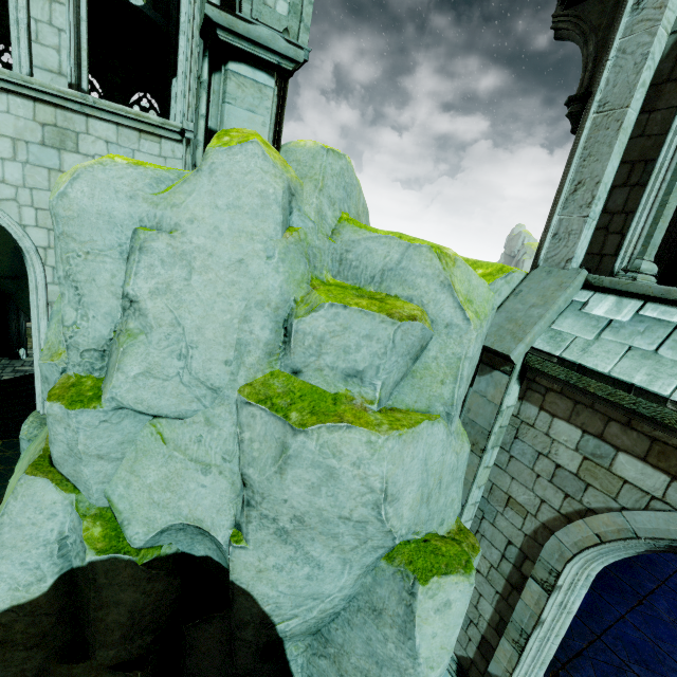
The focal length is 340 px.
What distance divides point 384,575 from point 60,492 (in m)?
4.18

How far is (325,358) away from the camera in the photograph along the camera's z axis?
13.4 ft

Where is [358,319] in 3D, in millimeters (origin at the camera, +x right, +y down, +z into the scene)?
(227, -215, 3930)

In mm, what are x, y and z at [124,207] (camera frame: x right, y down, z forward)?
(-2524, -1539, 3988)

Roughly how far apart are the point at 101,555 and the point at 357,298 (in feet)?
15.0

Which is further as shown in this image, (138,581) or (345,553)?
(138,581)

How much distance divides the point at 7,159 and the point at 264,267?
271 inches

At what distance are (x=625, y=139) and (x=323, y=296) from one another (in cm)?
508

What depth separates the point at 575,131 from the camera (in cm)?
569

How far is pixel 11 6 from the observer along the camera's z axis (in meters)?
6.38

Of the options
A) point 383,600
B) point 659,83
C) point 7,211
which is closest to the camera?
point 383,600

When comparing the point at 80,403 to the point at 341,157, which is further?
the point at 341,157

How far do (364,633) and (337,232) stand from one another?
5.25 metres

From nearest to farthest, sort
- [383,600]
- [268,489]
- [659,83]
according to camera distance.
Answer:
[268,489], [383,600], [659,83]

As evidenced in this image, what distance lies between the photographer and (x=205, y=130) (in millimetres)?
4402

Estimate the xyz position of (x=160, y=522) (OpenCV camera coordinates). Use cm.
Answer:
(-232, 239, 441)

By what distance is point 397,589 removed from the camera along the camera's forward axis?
3.97 meters

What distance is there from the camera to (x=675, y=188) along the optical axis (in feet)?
15.0

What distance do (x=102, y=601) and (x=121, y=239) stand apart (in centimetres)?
462

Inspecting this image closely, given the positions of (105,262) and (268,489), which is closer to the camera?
(268,489)

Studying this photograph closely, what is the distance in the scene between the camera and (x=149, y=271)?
154 inches

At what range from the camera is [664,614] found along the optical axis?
8.37m

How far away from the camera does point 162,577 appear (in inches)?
181
